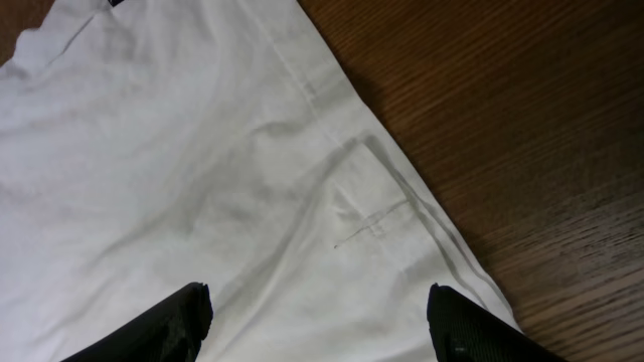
Current distance from fingertips to the cloth seen at (204, 165) (millimetres)? A rough figure will do.
130 mm

